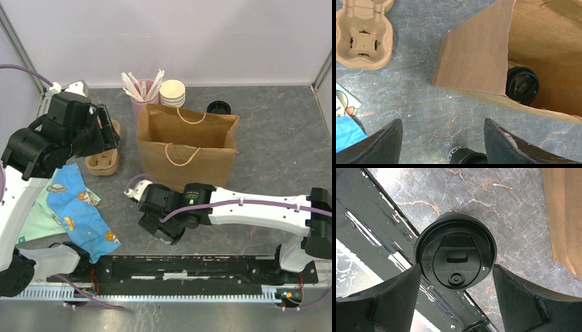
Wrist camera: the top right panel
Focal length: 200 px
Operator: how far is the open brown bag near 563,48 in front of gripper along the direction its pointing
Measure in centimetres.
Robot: About 21.5 centimetres.
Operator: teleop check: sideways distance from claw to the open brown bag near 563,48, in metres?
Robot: Right by 0.218 metres.
